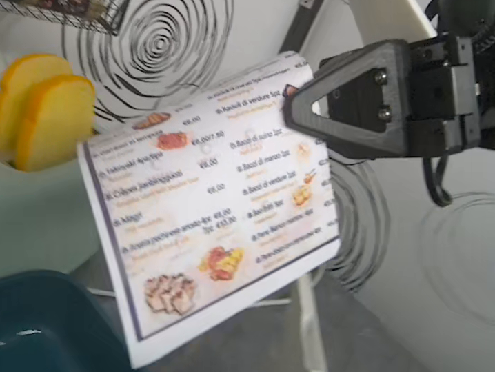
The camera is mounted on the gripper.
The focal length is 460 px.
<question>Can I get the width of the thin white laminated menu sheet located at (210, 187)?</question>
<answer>Approx. 0.135 m.</answer>
